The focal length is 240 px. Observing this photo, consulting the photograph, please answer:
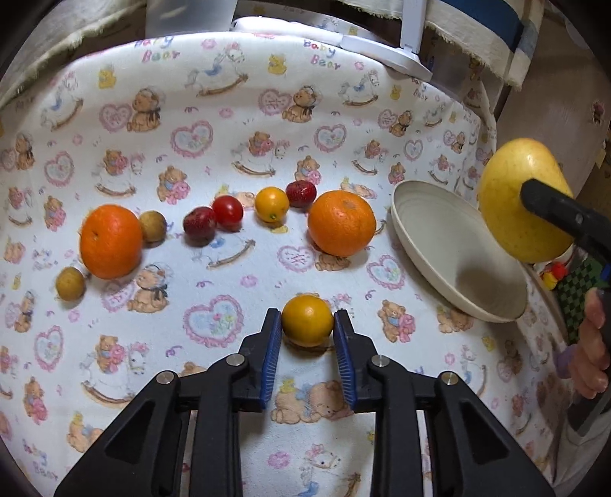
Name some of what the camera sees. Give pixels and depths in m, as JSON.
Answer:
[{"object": "oranges", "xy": [341, 223], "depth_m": 0.155}, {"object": "plate", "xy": [458, 244], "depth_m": 0.222}, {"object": "table", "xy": [114, 161], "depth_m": 0.135}]

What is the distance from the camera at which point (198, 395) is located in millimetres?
62

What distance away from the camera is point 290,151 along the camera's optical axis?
8.27 inches

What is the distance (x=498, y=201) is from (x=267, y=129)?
0.190 m

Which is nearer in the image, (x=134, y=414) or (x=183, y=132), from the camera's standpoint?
(x=134, y=414)

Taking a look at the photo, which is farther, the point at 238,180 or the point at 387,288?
the point at 238,180

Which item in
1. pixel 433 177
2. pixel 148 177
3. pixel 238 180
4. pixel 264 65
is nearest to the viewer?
pixel 264 65

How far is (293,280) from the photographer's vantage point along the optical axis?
0.515 ft

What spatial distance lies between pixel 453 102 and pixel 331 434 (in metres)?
0.388

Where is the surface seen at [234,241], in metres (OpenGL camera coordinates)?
(-0.052, 0.010, -0.168)

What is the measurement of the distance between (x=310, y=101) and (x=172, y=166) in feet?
0.436

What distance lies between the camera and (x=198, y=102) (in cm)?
13.9

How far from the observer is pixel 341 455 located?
88 mm

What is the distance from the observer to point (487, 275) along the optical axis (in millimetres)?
202

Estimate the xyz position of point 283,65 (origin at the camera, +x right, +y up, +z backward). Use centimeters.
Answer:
(-1.6, 15.0, -14.1)

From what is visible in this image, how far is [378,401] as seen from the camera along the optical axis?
0.063 metres

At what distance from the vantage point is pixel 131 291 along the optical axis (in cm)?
12.1

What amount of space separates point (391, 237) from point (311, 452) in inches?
7.32
